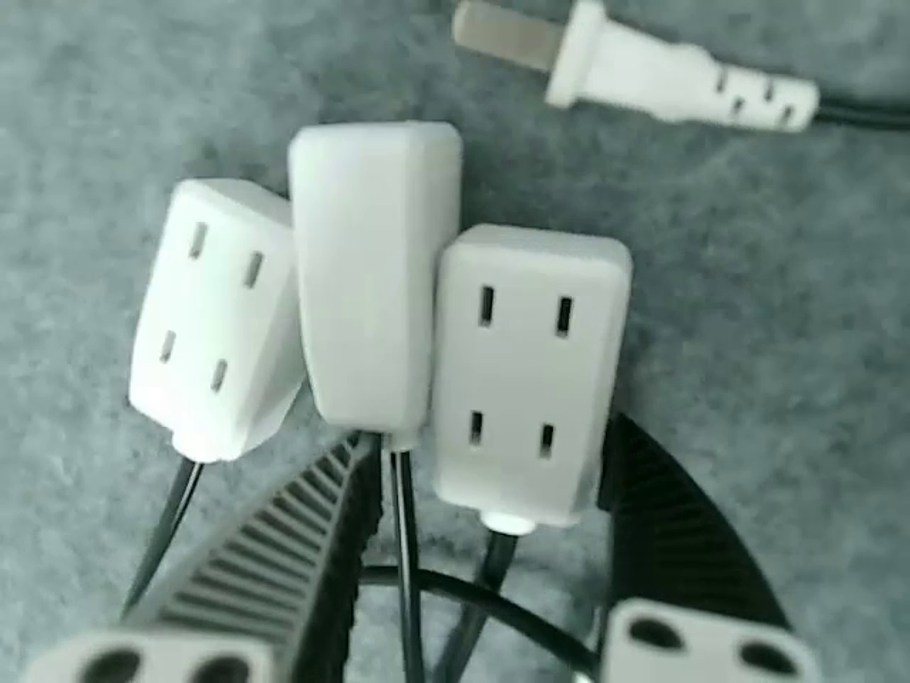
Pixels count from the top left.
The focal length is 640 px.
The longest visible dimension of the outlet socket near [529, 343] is 64 millimetres.
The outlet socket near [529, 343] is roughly 33 millimetres across.
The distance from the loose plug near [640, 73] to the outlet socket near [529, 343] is 55 millimetres.
